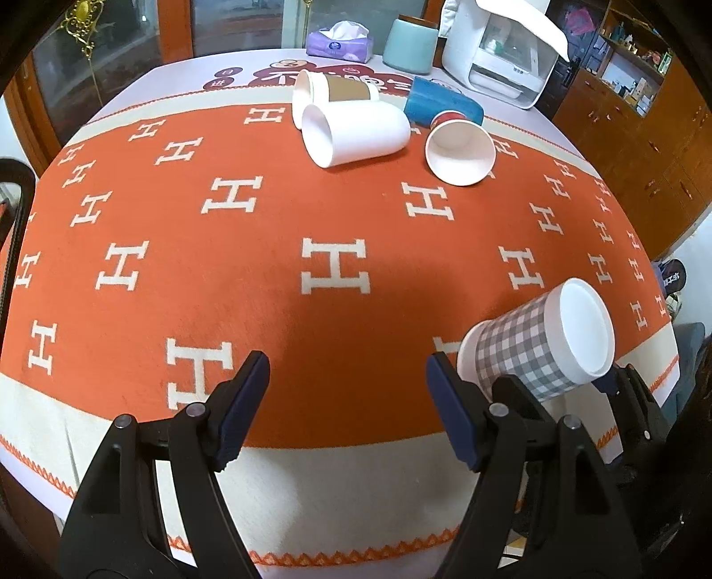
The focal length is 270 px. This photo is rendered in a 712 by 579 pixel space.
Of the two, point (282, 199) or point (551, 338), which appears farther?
point (282, 199)

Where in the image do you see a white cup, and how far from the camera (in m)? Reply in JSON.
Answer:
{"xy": [353, 133], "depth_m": 0.212}

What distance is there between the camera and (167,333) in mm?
149

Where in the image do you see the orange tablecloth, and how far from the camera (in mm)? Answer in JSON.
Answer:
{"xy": [266, 276], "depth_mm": 180}

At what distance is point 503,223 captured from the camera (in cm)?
24.8

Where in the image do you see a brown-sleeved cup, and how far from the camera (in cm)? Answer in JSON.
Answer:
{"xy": [334, 91], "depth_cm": 23.0}

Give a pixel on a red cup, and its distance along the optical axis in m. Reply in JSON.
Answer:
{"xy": [460, 147], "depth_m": 0.237}

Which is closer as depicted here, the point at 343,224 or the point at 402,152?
the point at 343,224

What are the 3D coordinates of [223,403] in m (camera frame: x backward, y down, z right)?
(-0.077, 0.041, -0.042)

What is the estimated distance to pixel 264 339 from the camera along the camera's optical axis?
0.524 ft

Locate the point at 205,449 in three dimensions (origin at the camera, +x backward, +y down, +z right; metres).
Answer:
(-0.060, 0.048, -0.041)

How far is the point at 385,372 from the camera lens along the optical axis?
6.32 inches

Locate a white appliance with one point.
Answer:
[503, 53]

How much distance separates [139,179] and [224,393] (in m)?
0.262

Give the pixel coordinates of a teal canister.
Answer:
(410, 42)

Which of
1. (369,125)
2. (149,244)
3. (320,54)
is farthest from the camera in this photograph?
(320,54)

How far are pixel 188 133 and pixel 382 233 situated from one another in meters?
0.267

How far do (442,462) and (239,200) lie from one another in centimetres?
24.6

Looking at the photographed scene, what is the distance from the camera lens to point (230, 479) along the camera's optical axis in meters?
0.114

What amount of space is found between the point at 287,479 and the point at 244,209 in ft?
0.639

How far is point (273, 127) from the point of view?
0.892ft

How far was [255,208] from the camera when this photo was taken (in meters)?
0.208

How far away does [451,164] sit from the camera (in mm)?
253
